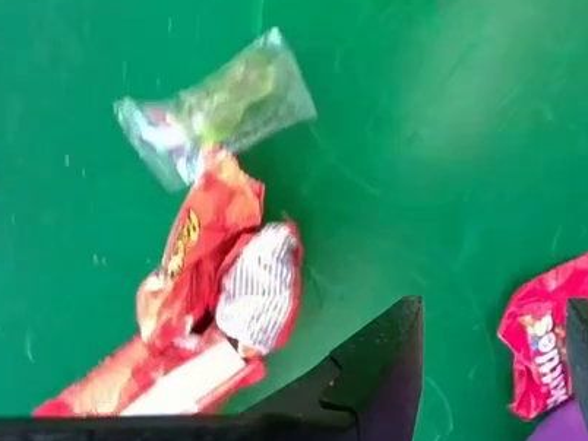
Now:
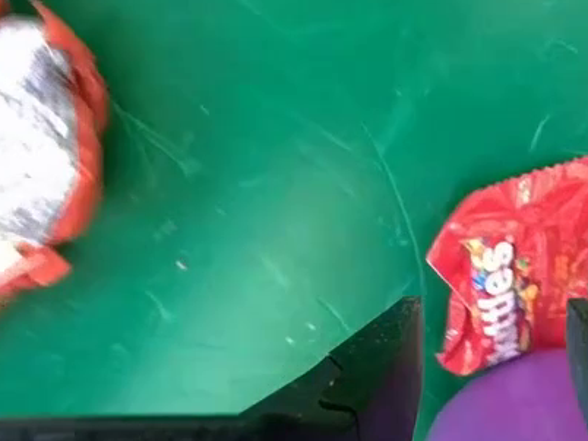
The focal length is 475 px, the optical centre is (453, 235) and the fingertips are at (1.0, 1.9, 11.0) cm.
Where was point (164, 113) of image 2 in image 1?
[327, 262]
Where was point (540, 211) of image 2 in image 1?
[564, 291]
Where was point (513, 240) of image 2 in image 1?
[551, 313]
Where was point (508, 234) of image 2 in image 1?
[547, 309]
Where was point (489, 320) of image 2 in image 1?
[544, 371]
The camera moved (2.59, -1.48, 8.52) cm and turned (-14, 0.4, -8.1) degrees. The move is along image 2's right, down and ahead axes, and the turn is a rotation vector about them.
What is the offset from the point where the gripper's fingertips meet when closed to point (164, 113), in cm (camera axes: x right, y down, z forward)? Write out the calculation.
Match in image 1: (327, 262)
Lens distortion: small
With the camera's turn undone = (327, 262) rotated by (14, -0.4, 8.1) degrees = (327, 126)
Parallax in x = 327 - 164 = 163 px
Pixels from centre = 327 - 453 = -126 px
Depth = (focal length * move right - pixels from centre * move ahead) / parallax = (475 * 2.59 - (-126) * 8.52) / 163 = (1230.25 - (-1073.52)) / 163 = 2303.77 / 163 = 14.1 cm
Right of the camera = (x - centre x) * depth / focal length = (164 - 453) * 14.1 / 475 = -8.6 cm
Down from the camera = (y - centre y) * depth / focal length = (113 - 235) * 14.1 / 475 = -3.6 cm
Offset = (right, down, depth) - fingertips = (-8.6, -3.6, 14.1) - (1.0, 1.9, 11.0) = (-9.6, -5.5, 3.1) cm
Between the fingers? no
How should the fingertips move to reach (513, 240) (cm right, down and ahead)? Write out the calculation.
Match in image 1: (551, 313)
Lens distortion: small
With the camera's turn undone = (551, 313) rotated by (14, -0.4, 8.1) degrees = (543, 209)
Parallax in y = 209 - 240 = -31 px
Pixels from centre = 209 - 235 = -26 px
Depth = (focal length * move down - pixels from centre * move ahead) / parallax = (475 * (-1.48) - (-26) * 8.52) / (-31) = (-703 - (-221.52)) / (-31) = -481.48 / (-31) = 15.5 cm
Right of the camera = (x - centre x) * depth / focal length = (513 - 453) * 15.5 / 475 = 2.0 cm
Down from the camera = (y - centre y) * depth / focal length = (240 - 235) * 15.5 / 475 = 0.2 cm
Offset = (right, down, depth) - fingertips = (2.0, 0.2, 15.5) - (1.0, 1.9, 11.0) = (1.0, -1.7, 4.5) cm
Between the fingers? no
